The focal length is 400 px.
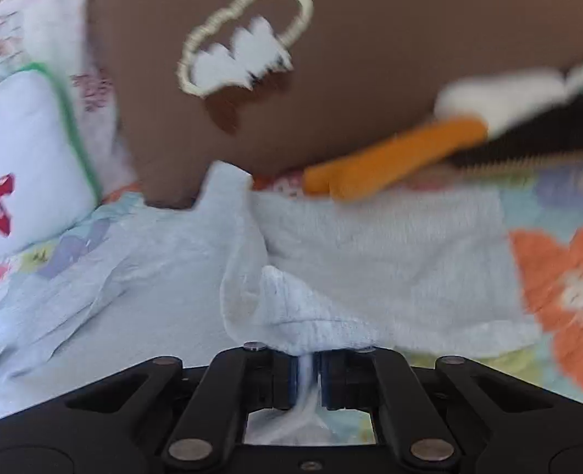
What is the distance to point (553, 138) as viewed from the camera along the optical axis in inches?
10.09

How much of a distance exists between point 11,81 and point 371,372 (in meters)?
0.569

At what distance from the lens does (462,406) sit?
0.227 feet

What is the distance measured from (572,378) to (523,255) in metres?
0.080

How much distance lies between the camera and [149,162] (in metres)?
0.414

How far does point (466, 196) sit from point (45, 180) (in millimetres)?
476

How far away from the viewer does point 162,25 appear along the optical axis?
1.221 feet

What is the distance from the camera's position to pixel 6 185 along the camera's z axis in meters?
0.481

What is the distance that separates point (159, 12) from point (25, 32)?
244 millimetres

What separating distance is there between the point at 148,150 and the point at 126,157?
4.6cm

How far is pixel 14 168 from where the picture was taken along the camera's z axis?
47.8 centimetres

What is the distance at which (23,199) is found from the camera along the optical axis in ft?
1.478

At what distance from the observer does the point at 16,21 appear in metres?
0.415

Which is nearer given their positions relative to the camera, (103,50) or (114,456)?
(114,456)

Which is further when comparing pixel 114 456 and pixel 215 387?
pixel 215 387

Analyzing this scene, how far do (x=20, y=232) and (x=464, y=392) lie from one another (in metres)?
0.506

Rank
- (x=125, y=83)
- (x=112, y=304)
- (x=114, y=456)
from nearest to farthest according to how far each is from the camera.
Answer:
1. (x=114, y=456)
2. (x=112, y=304)
3. (x=125, y=83)

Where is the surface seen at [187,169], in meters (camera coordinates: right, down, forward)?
(-0.102, -0.066, 0.390)

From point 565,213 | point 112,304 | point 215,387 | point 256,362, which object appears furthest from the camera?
point 112,304

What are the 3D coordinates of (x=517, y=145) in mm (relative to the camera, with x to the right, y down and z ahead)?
(165, -68, 263)

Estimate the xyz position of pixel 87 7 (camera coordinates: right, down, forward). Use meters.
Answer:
(-0.250, -0.275, 0.395)

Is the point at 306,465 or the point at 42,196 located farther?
the point at 42,196

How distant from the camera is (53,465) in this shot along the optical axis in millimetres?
48
